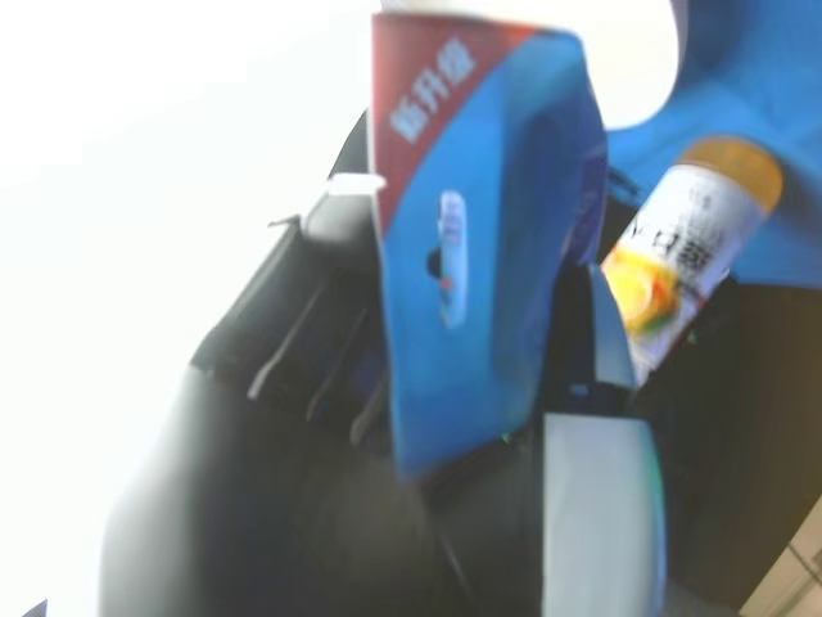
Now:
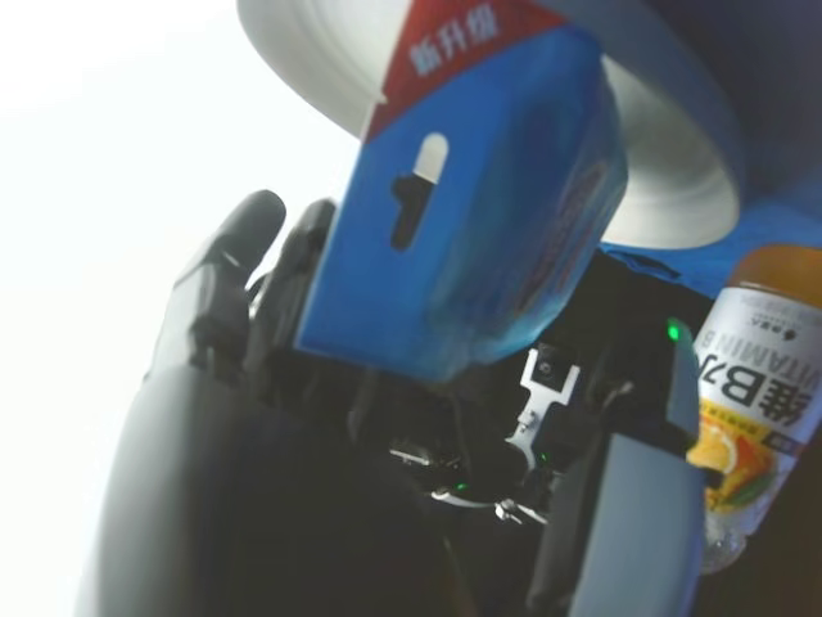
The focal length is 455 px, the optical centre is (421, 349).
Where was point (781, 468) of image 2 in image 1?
[682, 313]
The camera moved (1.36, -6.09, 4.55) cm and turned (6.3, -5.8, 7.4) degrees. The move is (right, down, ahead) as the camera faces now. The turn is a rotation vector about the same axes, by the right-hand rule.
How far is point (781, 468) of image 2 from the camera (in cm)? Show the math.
In image 1: (682, 313)
Lens distortion: too large to triangulate
Estimated depth ~ 16.9 cm
